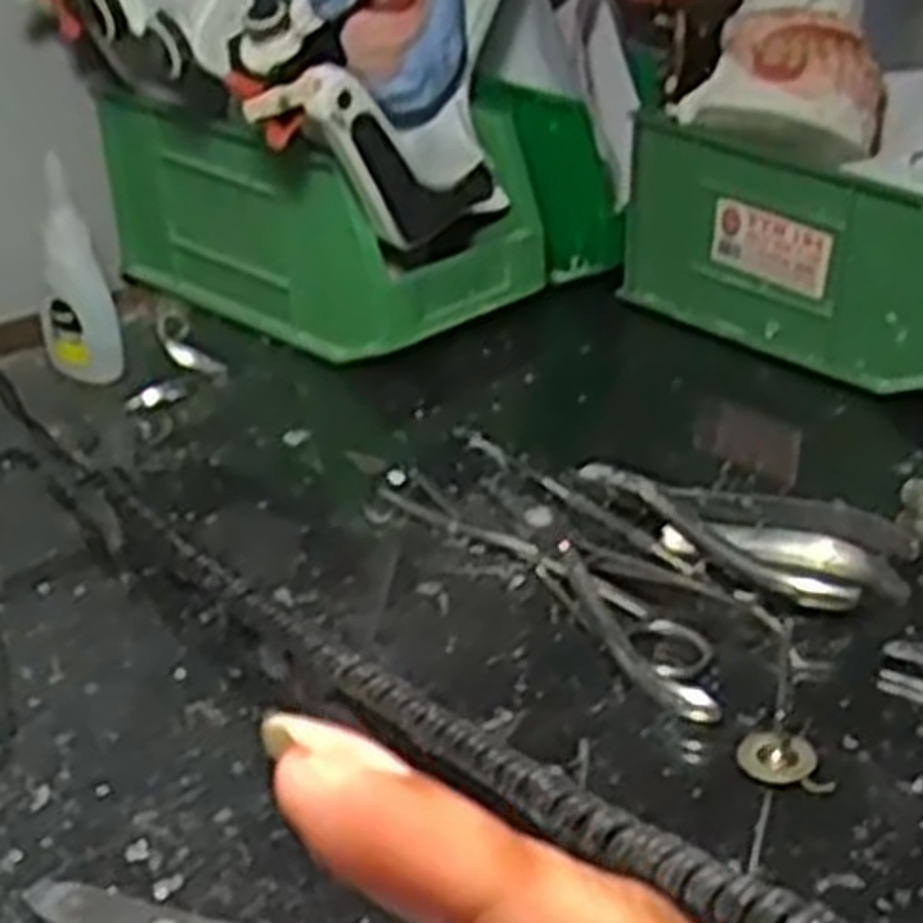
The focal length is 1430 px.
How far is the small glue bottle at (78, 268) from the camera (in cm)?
54.8
